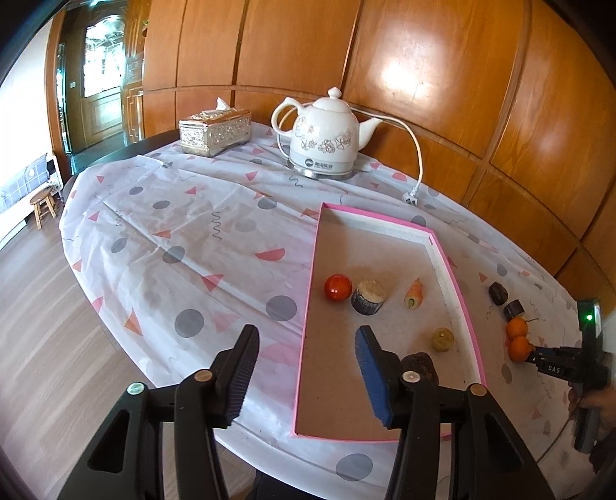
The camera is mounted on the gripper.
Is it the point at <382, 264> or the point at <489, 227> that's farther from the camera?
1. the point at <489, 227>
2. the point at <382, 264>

1

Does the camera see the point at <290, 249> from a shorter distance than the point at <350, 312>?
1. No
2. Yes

1

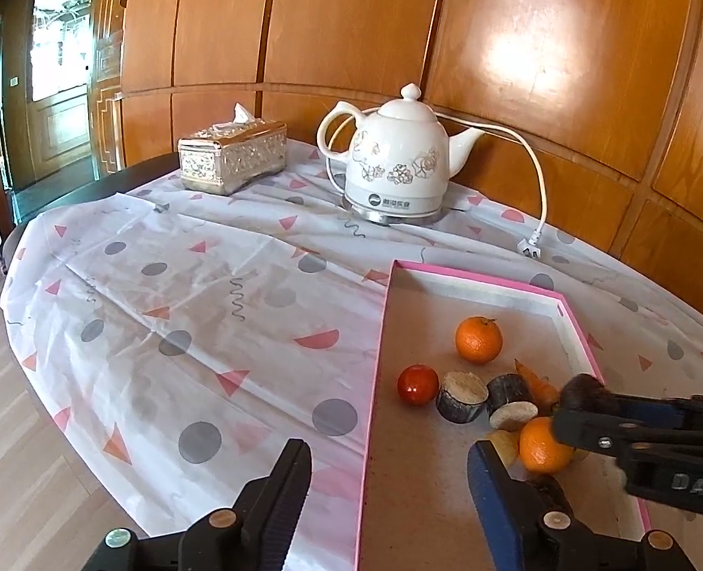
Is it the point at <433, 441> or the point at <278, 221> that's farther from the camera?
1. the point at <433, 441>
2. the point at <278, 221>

2

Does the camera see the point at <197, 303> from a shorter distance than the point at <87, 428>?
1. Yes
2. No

2

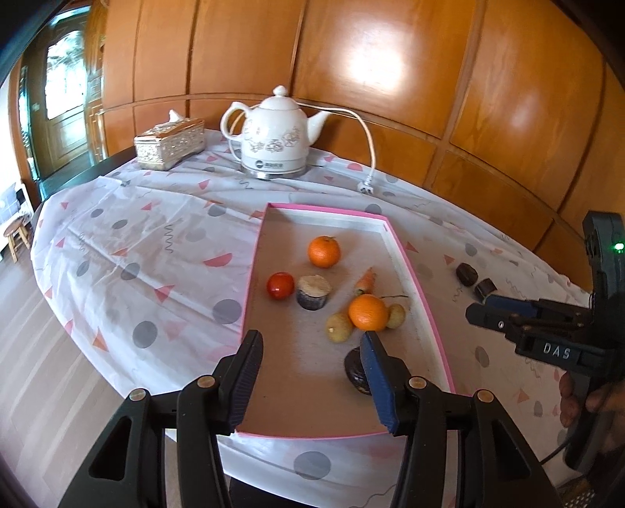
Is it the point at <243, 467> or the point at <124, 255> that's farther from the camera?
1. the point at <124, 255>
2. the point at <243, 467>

1

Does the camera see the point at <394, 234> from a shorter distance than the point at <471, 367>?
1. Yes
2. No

2

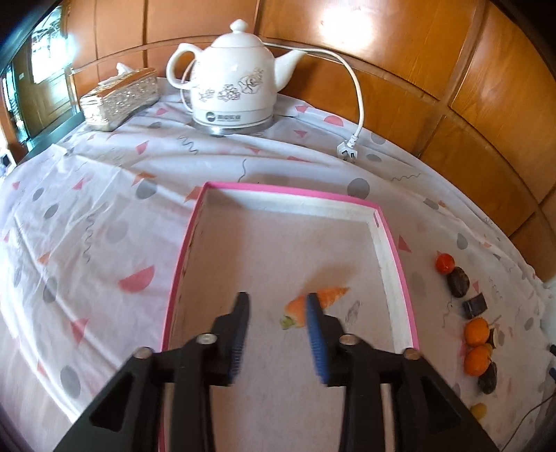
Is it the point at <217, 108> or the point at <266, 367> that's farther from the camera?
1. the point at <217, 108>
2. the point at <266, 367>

1

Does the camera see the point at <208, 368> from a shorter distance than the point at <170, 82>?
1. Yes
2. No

1

